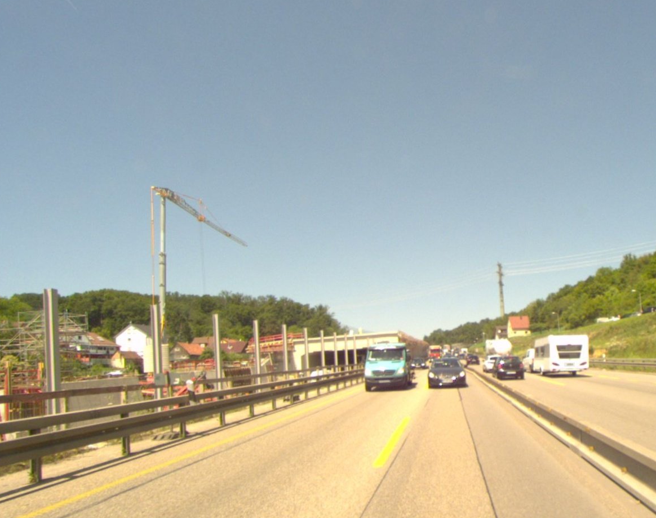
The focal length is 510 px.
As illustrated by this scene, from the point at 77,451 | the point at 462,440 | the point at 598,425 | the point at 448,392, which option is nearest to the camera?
the point at 77,451

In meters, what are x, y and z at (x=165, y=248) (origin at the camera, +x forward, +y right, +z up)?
(87.22, -23.13, 0.83)

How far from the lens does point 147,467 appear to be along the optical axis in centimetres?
906

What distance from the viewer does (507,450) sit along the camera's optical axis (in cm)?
801

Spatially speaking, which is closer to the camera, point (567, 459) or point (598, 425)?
point (567, 459)

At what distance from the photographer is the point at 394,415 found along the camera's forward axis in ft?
46.2

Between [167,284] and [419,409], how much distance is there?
75189 mm

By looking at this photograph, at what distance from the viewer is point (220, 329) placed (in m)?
25.4

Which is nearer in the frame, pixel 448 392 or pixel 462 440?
pixel 462 440

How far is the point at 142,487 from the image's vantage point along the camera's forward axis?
7469 mm

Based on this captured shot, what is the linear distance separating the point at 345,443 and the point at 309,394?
11.6 metres

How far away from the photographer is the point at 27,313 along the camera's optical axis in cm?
5957

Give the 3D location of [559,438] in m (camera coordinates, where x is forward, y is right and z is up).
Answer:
(7.88, 3.99, -3.02)

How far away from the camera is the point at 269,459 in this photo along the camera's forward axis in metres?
8.79

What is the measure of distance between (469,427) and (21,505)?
26.2 feet

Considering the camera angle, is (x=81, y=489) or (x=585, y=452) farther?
(x=81, y=489)

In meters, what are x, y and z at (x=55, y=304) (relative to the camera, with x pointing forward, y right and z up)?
(16.01, -7.08, -1.43)

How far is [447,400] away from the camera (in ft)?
58.9

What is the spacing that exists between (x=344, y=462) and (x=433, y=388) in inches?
645

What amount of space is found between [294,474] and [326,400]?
13455mm

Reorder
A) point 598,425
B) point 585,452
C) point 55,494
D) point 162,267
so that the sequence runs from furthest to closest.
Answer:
point 162,267, point 598,425, point 55,494, point 585,452

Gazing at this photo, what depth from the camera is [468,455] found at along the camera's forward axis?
7.69m

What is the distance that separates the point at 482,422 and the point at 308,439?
13.7 feet
